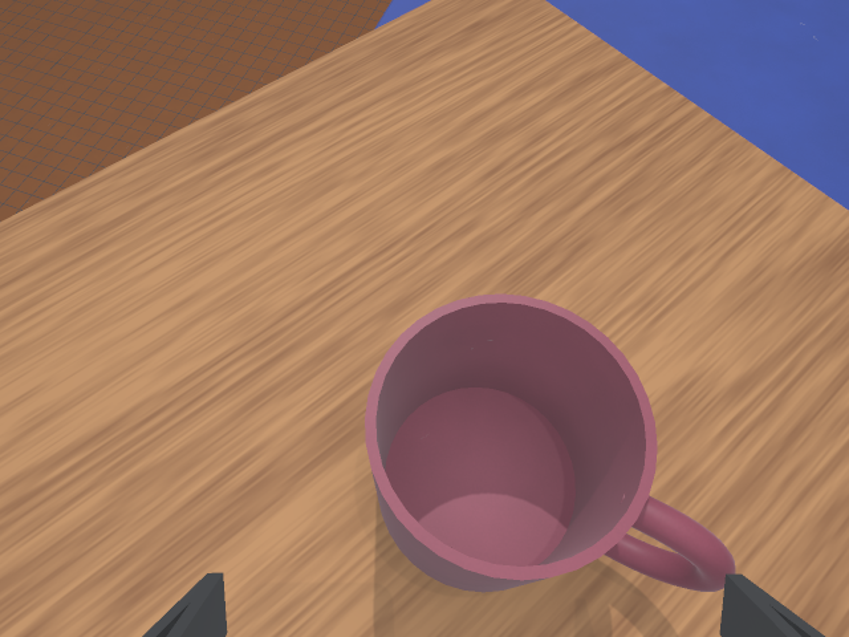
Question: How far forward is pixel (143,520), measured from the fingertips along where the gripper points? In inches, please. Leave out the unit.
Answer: 3.4

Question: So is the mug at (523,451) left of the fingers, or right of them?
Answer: right

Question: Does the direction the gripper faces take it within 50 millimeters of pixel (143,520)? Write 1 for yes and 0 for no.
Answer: 0

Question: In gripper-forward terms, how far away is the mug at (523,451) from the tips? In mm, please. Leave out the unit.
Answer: 103

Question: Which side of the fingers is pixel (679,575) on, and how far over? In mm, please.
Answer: right 68

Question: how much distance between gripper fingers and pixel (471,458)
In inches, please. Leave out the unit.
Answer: 4.0

